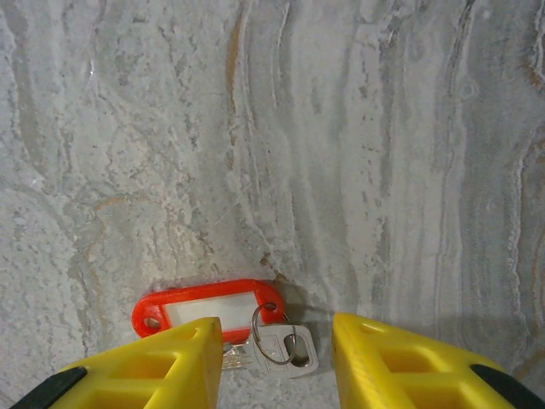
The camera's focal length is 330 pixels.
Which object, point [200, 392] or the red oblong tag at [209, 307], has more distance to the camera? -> The red oblong tag at [209, 307].
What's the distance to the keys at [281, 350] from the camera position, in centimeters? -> About 11.0 centimeters.
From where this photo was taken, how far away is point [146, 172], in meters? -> About 0.094 meters.
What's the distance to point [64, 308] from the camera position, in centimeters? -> About 10.9 centimeters.
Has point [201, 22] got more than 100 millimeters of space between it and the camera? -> No.
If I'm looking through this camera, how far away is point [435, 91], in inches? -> About 3.3 inches.
